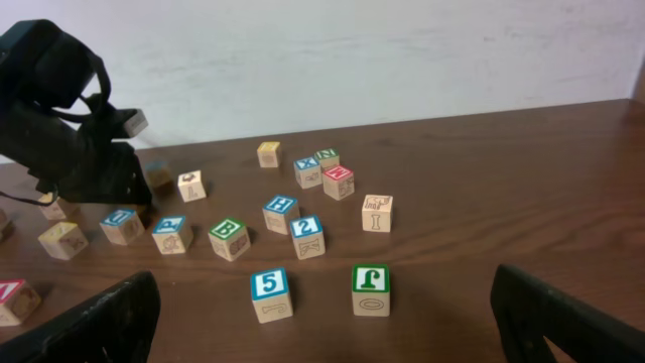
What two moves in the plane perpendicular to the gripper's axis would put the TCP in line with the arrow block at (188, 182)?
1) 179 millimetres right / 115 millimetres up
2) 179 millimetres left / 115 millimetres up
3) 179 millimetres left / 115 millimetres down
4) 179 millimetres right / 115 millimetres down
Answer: 3
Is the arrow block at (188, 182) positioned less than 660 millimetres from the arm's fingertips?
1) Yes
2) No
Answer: 1
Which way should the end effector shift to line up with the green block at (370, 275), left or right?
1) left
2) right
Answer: 2
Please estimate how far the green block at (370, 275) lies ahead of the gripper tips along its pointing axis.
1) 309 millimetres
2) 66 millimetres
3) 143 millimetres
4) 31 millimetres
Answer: 3
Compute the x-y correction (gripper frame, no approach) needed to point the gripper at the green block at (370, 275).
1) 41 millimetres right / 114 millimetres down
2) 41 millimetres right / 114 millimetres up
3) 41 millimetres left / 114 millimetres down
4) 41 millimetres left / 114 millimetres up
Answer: 1
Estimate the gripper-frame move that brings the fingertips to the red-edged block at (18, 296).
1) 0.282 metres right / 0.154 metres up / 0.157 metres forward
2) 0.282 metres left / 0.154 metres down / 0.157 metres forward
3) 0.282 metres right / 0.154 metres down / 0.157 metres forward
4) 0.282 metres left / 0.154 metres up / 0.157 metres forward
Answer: 2
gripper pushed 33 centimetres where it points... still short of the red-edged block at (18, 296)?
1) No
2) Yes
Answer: 1
